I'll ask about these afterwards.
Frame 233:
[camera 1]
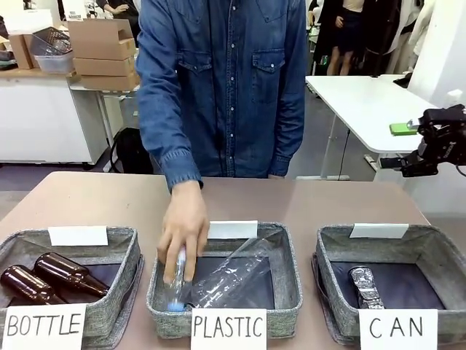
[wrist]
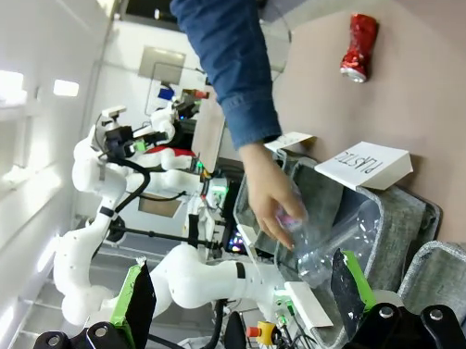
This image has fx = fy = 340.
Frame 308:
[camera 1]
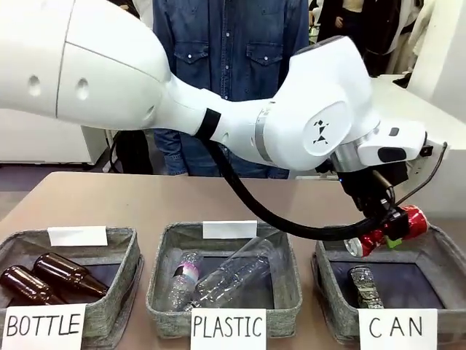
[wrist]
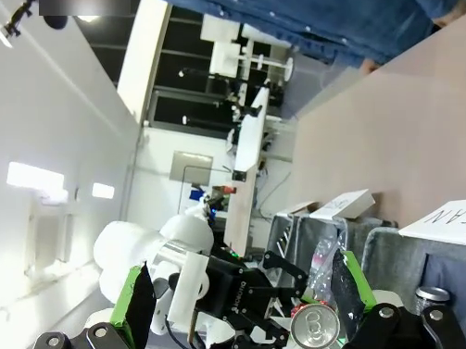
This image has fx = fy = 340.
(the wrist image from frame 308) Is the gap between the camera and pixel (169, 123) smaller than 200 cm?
no
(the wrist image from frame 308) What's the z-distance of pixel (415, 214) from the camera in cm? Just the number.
48.3
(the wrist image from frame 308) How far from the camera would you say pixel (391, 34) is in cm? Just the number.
65.1
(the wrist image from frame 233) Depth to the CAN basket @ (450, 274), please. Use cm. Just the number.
27.7
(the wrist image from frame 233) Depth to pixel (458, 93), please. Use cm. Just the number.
33.2
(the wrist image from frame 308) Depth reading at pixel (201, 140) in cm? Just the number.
471.9
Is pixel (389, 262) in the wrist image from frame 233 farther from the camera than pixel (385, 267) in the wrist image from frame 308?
no
